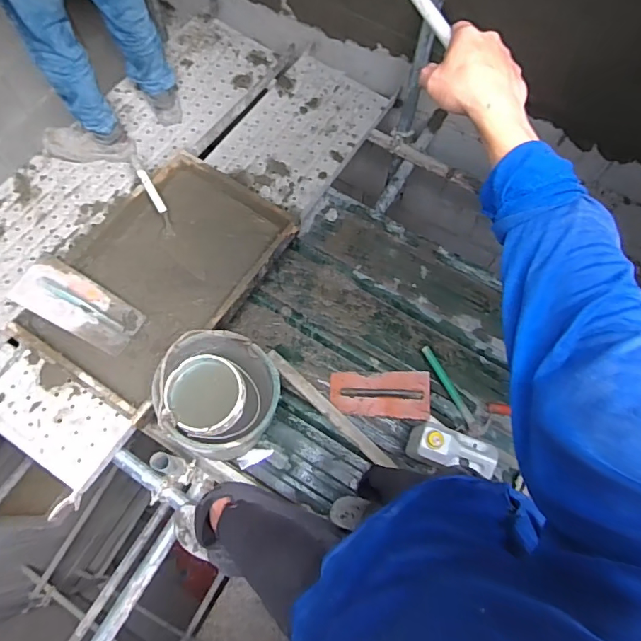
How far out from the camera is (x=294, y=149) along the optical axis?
1757 mm

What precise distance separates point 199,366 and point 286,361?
0.360 metres

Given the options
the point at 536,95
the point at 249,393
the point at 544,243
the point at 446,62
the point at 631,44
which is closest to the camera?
the point at 544,243

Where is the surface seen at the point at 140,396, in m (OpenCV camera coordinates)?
(-0.539, 0.228, 1.415)

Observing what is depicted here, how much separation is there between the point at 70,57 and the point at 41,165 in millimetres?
456

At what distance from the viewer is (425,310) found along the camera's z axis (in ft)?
5.511

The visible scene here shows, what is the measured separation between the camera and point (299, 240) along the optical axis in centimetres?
173.1

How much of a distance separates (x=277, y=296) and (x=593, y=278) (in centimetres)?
134.5

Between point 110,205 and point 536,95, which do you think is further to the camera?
point 536,95

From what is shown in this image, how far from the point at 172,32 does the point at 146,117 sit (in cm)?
42.8

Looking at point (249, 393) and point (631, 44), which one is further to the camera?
point (631, 44)

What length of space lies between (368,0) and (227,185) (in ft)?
3.138

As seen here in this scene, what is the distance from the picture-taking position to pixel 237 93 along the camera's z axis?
72.74 inches

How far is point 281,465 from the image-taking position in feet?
4.836

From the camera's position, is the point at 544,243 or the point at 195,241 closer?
the point at 544,243

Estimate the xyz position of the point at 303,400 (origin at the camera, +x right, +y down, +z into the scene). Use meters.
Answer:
(-0.056, 0.258, 1.530)

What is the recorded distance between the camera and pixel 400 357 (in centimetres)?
160.7

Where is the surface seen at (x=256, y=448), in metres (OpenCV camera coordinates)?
(-0.205, 0.411, 1.507)

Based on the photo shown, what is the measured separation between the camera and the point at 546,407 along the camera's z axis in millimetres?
336

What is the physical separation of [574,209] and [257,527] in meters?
0.649

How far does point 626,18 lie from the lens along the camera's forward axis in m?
1.456

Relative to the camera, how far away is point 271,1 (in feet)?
6.618

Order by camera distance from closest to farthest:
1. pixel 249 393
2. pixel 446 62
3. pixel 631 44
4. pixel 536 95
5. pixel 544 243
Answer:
1. pixel 544 243
2. pixel 446 62
3. pixel 249 393
4. pixel 631 44
5. pixel 536 95
